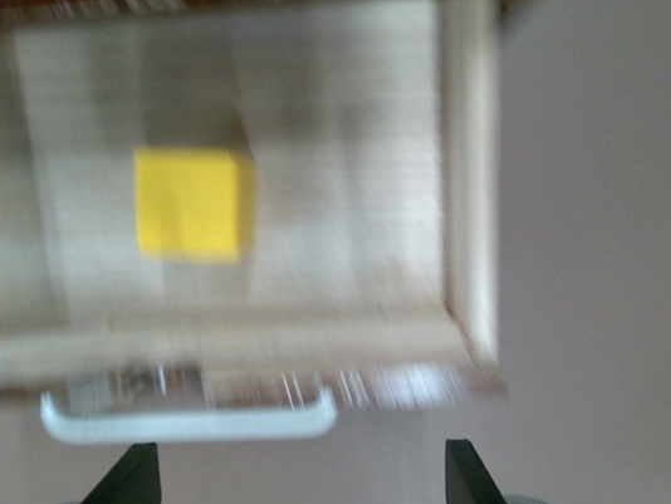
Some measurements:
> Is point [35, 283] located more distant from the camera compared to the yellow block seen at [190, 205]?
yes
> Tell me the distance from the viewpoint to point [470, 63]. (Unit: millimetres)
about 223 mm
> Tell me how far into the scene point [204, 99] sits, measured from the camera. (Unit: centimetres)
about 27.6 cm
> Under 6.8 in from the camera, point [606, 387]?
no
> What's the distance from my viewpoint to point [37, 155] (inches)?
about 11.1 in
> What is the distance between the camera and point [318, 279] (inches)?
about 11.3 in
